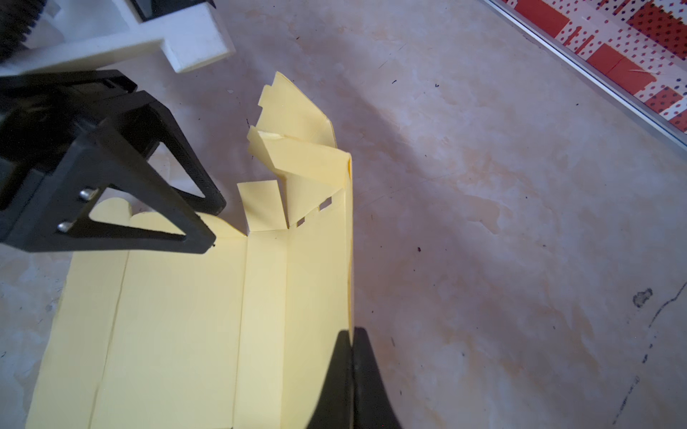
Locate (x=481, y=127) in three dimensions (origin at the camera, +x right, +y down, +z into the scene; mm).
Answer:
(142, -81, 257)

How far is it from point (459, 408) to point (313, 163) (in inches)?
8.15

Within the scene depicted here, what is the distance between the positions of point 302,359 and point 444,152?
0.217m

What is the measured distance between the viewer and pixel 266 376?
0.192 meters

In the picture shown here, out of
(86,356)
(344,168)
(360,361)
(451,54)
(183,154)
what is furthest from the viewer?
(451,54)

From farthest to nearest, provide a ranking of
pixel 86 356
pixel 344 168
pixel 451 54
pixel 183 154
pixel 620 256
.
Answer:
pixel 451 54 → pixel 620 256 → pixel 86 356 → pixel 183 154 → pixel 344 168

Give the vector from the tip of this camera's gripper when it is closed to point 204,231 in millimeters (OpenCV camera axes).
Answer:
(-90, -37, 58)

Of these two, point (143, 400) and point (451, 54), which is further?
point (451, 54)

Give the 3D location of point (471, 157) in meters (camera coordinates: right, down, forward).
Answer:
(0.126, -0.050, 0.248)

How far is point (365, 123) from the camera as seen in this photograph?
25.9 cm

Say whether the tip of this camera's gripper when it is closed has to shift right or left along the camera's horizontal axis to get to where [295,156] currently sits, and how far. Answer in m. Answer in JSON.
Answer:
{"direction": "left", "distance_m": 0.028}

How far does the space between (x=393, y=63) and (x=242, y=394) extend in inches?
13.33

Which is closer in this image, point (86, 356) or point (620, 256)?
point (86, 356)

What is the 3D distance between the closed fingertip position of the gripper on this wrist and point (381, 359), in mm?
125

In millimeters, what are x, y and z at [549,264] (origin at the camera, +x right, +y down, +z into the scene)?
(182, 48, 218)

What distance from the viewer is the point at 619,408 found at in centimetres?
18.7

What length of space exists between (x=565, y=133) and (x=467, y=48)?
0.140 metres

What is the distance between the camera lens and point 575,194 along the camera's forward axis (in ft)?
0.774

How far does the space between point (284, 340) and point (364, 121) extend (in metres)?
0.211

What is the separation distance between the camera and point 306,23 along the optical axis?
0.982 feet

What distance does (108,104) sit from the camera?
0.423ft

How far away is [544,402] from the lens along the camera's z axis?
18.9cm

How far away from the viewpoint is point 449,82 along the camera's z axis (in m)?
0.274

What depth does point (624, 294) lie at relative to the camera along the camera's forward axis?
210 mm

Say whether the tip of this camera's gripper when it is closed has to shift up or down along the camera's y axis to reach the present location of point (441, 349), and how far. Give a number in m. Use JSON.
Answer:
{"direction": "down", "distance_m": 0.058}

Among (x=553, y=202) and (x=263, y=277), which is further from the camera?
(x=553, y=202)

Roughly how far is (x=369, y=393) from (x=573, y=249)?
25.6 centimetres
